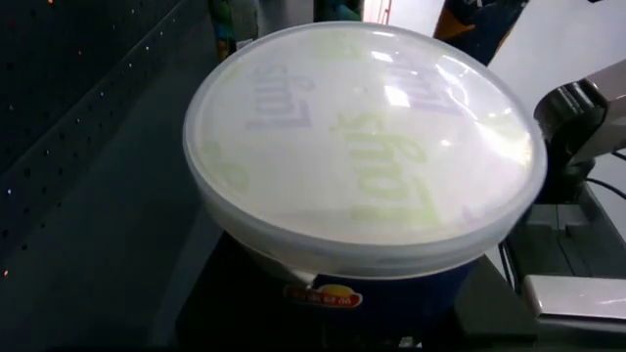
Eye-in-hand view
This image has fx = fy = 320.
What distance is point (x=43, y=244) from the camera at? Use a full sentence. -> Relative to the camera, point (x=43, y=244) sits at a depth of 11.1 inches.
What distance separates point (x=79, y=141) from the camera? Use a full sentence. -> From the lens, point (x=79, y=141) is about 13.4 inches away.
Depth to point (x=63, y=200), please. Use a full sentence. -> In this image, the depth of point (x=63, y=200) is roughly 12.4 inches.
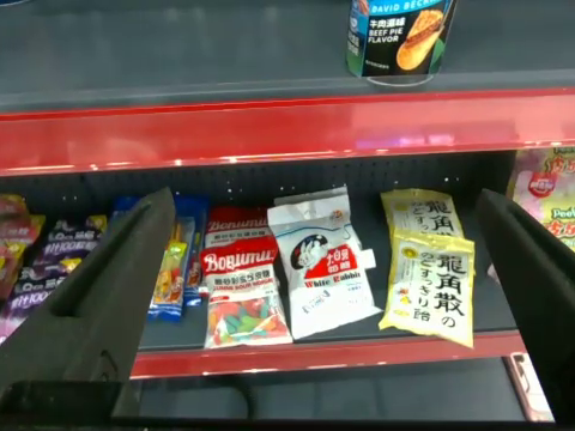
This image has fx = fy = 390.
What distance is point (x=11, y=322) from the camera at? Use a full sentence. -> Relative to the camera, point (x=11, y=322) sits at a depth of 23.7 inches.
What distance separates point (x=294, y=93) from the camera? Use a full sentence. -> From the lens, point (x=294, y=93) is about 10.2 inches away.
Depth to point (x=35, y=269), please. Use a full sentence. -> In this image, the depth of point (x=35, y=269) is roughly 26.2 inches.
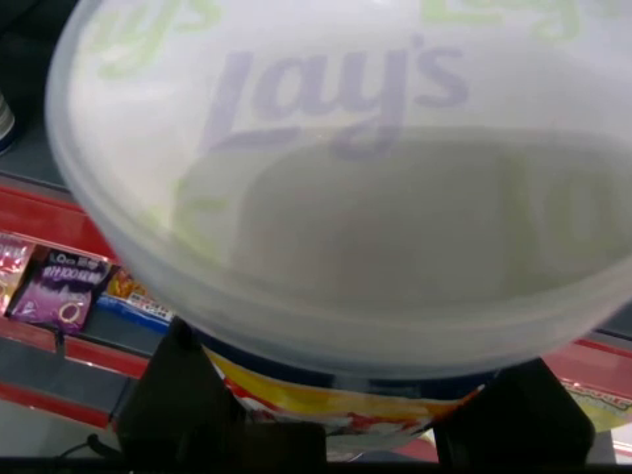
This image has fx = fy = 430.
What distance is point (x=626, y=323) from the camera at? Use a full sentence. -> Relative to the camera, point (x=626, y=323) sits at a depth of 12.2 inches.
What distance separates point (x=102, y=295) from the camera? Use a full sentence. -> From the lens, point (x=102, y=295) is about 26.4 inches away.
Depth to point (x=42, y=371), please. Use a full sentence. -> In this image, the depth of point (x=42, y=371) is roughly 38.9 inches.
